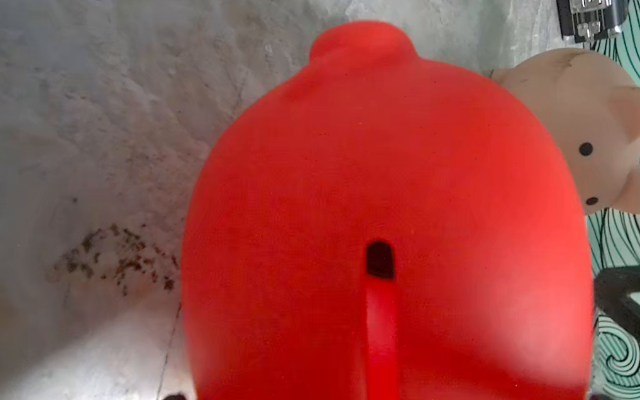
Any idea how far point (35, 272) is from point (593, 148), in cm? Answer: Around 26.2 cm, point to point.
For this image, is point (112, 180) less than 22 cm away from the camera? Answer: yep
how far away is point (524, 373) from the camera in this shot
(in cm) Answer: Approximately 7.7 cm.
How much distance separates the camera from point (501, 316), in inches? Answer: 3.0 in or so.
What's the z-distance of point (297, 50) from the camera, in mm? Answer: 169 mm, roughly.
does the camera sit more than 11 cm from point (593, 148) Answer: yep
